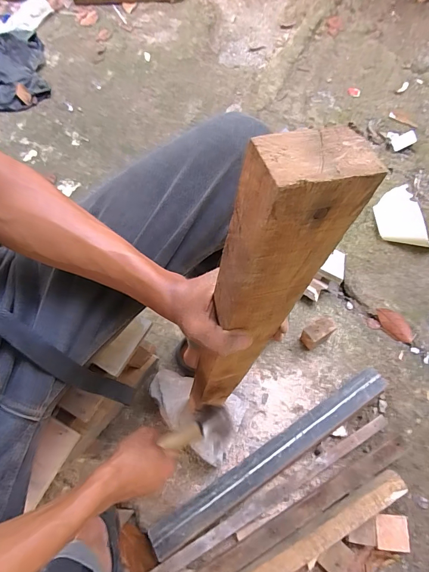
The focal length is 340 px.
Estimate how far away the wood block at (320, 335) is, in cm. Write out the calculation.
Endpoints: (301, 345), (332, 320)
Real size: about 9.0 cm
Size in the image = sqrt((332 - 301)^2 + (345 - 320)^2) = 40 px
Distance from the camera = focal length * real size / size in the image = 340 * 9.0 / 40 = 76.5 cm
